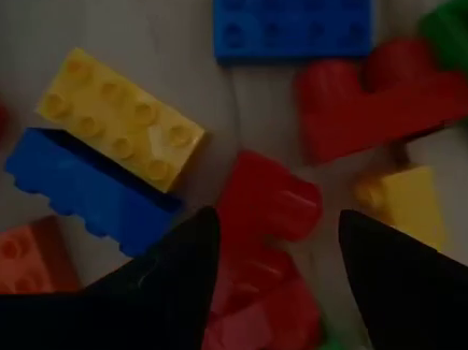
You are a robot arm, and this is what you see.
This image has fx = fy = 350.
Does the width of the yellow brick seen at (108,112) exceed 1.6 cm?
Yep
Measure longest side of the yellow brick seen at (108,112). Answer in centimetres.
6.4
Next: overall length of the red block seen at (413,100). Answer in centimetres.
6.0
